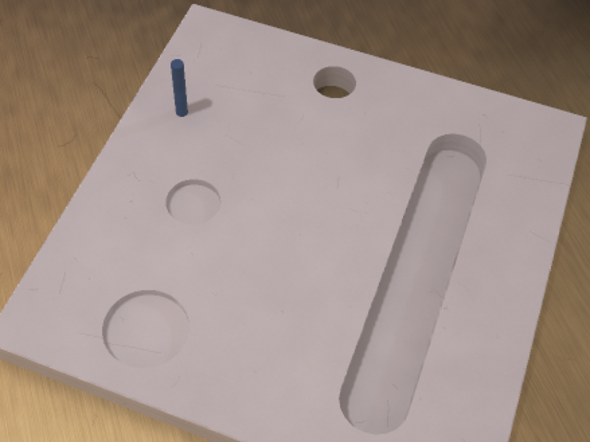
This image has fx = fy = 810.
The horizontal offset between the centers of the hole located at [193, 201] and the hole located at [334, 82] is 7.9 centimeters.
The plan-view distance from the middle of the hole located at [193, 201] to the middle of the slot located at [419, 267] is 8.3 centimeters.
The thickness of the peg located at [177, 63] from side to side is 0.5 centimeters.
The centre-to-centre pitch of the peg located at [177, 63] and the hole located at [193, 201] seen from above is 4.2 centimeters.
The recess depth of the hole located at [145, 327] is 0.3 centimeters.
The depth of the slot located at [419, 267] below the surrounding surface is 1.0 centimeters.
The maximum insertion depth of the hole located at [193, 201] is 0.3 centimeters.
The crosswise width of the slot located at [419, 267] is 2.2 centimeters.
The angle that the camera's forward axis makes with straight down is 34 deg.
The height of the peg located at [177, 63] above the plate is 2.6 centimeters.
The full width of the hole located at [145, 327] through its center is 2.8 centimeters.
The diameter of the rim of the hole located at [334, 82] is 1.7 centimeters.
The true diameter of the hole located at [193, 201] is 2.0 centimeters.
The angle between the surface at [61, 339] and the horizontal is 0 deg.
